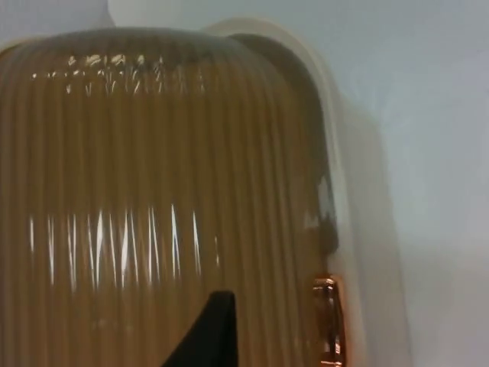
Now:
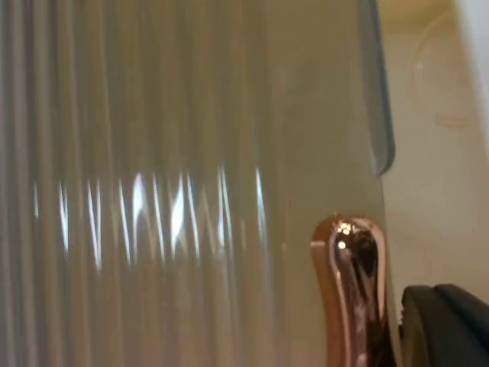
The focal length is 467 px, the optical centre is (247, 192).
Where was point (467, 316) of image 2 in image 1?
on the gripper
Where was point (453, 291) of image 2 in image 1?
on the gripper
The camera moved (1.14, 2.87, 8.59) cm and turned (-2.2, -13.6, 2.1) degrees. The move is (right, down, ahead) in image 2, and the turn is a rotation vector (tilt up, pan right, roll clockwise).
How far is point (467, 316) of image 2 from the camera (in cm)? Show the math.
Match in image 1: it moves with the camera, so can't triangulate
Depth: about 9.9 cm
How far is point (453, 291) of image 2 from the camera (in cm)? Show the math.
Match in image 1: it moves with the camera, so can't triangulate
Depth: about 11.2 cm
